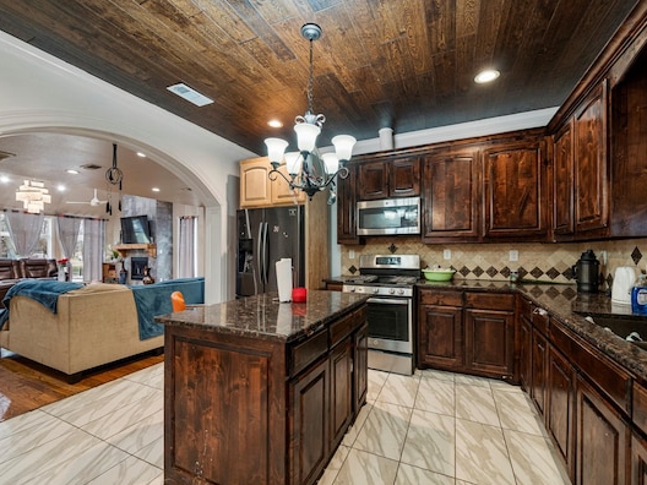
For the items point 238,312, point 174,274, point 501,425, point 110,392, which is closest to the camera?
point 238,312

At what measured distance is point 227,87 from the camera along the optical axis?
8.75 ft

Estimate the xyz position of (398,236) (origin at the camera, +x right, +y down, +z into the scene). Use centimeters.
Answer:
(93, -7, 368)

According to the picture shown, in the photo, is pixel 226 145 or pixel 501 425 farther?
pixel 226 145

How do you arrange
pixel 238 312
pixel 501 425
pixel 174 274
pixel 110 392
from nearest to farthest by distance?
1. pixel 238 312
2. pixel 501 425
3. pixel 110 392
4. pixel 174 274

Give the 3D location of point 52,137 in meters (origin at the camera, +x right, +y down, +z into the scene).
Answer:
(-3.13, -1.22, 3.67)

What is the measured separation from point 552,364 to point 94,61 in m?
3.79

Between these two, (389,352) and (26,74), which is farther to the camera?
(389,352)

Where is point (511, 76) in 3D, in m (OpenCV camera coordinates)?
(1.56, -1.37, 2.43)

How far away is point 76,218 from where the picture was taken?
10.1 metres

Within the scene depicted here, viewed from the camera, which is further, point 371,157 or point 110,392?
point 371,157

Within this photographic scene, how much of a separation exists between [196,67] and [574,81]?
310 cm

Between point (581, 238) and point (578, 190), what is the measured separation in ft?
1.18

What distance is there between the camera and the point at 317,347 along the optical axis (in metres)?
1.61

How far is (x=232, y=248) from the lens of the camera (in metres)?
4.11

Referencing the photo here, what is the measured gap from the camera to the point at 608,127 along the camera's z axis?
177 centimetres

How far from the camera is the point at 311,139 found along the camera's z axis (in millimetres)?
1919

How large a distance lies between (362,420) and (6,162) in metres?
5.79

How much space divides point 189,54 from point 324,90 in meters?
1.07

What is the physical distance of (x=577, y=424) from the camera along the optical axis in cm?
142

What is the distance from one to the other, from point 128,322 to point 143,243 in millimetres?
5867

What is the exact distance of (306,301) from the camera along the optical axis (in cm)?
208

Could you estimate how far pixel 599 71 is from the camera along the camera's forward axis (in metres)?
1.80
